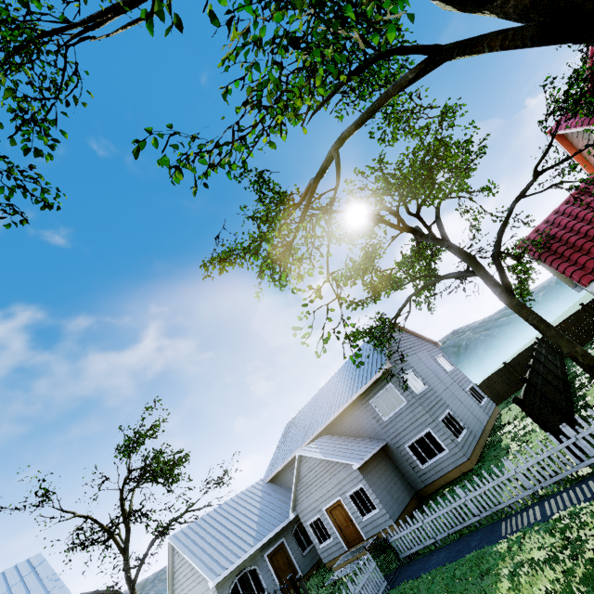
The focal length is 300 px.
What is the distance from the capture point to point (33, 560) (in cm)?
1570

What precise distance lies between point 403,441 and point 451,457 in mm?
2535

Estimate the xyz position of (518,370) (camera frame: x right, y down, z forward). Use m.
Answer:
(18.00, 6.00, 24.16)

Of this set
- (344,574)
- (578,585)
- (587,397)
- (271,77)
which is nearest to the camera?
(271,77)

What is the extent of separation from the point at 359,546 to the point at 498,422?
38.5ft

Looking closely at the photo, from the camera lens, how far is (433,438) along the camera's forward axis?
1616cm

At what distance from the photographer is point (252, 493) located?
22.5 m

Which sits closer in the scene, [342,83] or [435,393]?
[342,83]

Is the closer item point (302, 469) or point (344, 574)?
point (344, 574)

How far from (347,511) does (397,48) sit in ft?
65.4

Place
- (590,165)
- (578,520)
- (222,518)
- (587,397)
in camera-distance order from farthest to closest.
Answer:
(222,518) > (590,165) > (587,397) > (578,520)

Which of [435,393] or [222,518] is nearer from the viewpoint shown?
[435,393]

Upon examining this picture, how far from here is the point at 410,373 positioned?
18.9 m

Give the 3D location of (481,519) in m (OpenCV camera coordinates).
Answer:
(6.07, 7.32, 9.78)

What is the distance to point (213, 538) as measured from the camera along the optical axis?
18.1 m

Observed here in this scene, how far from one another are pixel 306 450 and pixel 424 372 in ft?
30.5

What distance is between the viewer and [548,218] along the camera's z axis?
14883 millimetres

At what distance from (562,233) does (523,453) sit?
9.86 metres

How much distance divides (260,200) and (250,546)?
1958cm

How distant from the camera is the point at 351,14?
394 cm

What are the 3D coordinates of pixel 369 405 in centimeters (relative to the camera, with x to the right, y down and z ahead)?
(455, 675, 1855)

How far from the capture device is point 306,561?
18.7 meters

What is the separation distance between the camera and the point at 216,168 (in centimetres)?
725
